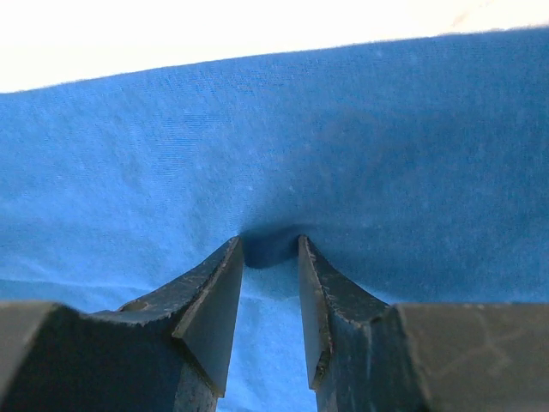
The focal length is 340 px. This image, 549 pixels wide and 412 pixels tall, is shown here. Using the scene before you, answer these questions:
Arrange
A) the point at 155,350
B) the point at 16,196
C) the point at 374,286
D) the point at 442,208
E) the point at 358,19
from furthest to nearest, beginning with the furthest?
the point at 16,196
the point at 374,286
the point at 442,208
the point at 358,19
the point at 155,350

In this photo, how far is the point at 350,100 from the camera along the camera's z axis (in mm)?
124

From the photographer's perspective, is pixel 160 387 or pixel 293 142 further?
pixel 293 142

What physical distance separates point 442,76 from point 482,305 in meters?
0.103

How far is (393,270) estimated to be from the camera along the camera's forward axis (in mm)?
152

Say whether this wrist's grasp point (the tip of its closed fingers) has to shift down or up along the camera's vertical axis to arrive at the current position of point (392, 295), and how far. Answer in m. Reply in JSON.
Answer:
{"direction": "down", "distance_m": 0.024}

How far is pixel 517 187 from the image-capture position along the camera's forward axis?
4.89 inches

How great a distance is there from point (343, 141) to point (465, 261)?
0.073 metres

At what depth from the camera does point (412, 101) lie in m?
0.120

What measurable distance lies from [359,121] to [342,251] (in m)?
0.059

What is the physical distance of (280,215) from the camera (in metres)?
0.154

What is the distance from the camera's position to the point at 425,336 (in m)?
0.031

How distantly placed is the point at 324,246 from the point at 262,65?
83 mm

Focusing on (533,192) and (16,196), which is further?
(16,196)

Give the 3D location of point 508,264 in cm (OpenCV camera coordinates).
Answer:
(9.4, 2.5, 13.8)

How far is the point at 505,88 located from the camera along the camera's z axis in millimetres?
111

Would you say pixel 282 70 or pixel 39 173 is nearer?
pixel 282 70

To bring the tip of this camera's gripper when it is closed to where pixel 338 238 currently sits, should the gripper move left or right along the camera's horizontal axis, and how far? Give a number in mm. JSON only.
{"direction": "right", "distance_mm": 31}

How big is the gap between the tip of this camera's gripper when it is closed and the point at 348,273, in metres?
0.041

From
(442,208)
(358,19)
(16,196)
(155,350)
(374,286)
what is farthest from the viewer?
(16,196)

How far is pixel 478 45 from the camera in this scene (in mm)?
104

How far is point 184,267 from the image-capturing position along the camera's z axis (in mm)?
183

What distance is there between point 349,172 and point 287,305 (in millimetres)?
83

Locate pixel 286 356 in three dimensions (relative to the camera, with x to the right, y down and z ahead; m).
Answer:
(0.003, 0.091, 0.200)

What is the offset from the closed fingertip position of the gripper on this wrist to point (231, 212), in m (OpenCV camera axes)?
(-0.018, -0.015, 0.010)

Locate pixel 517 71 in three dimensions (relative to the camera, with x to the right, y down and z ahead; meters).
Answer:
(0.076, -0.042, 0.107)
